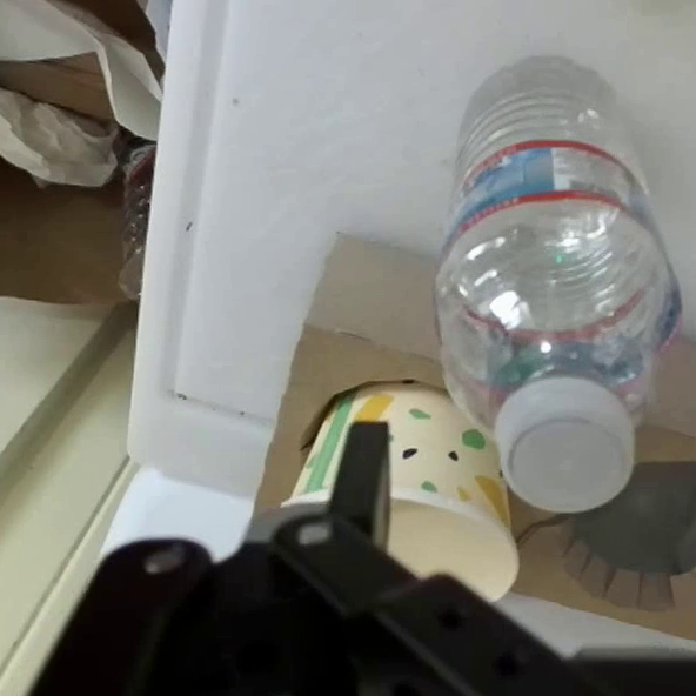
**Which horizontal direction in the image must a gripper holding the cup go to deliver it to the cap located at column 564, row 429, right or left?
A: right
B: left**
A

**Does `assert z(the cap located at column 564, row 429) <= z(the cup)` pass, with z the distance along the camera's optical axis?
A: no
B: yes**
B

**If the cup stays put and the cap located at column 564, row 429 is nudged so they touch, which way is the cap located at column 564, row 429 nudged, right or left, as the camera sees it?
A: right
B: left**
B

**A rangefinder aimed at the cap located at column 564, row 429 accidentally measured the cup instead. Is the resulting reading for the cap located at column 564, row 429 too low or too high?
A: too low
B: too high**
B

